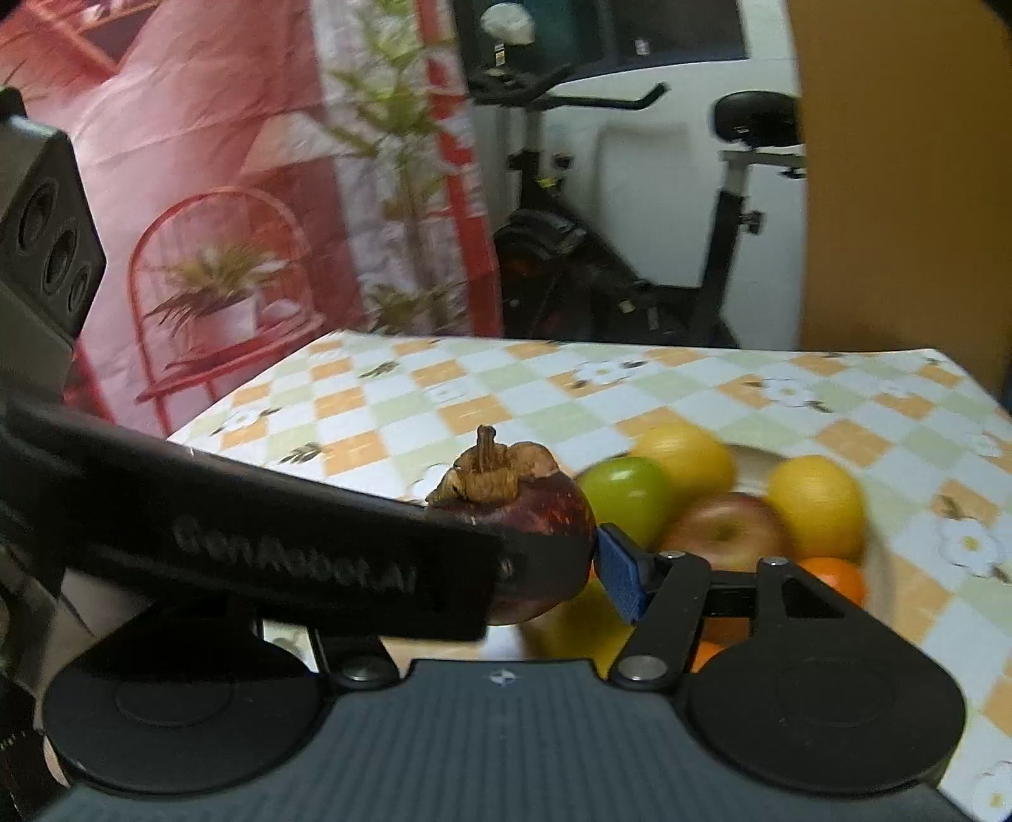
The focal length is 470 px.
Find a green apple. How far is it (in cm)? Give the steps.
Position in the image: (630, 492)
Edges: (586, 471), (670, 516)
Size in pixels = sqrt((670 - 586)^2 + (516 - 471)^2) = 95 px
Actual size: about 4.3 cm
Distance = focal length * actual size / size in pixels = 470 * 4.3 / 95 = 21.3 cm
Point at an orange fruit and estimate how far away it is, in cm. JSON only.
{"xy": [841, 575], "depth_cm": 15.8}
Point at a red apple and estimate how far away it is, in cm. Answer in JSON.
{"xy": [732, 529], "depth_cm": 17.2}
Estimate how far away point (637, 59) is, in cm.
110.6
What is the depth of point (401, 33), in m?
0.86
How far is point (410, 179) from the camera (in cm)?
103.5
